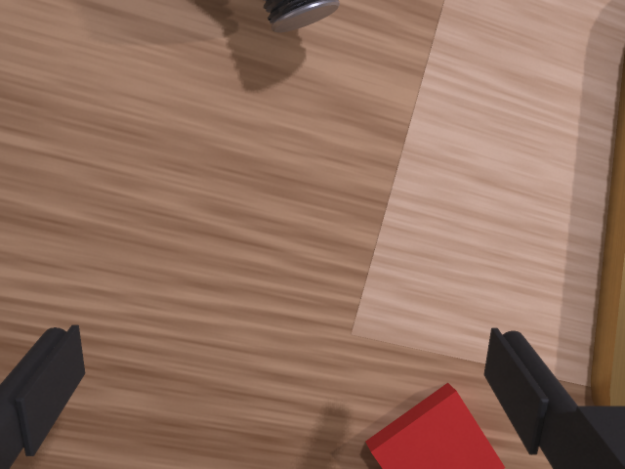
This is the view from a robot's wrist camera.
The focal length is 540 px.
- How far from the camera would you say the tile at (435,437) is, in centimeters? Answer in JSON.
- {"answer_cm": 23.5}
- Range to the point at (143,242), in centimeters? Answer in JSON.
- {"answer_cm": 21.3}
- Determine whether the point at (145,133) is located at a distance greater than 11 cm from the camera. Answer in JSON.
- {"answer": true}
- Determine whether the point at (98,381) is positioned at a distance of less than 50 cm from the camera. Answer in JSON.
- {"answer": true}
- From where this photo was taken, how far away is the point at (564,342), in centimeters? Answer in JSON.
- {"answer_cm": 25.0}
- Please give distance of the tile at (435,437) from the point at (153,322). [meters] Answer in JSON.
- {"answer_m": 0.130}
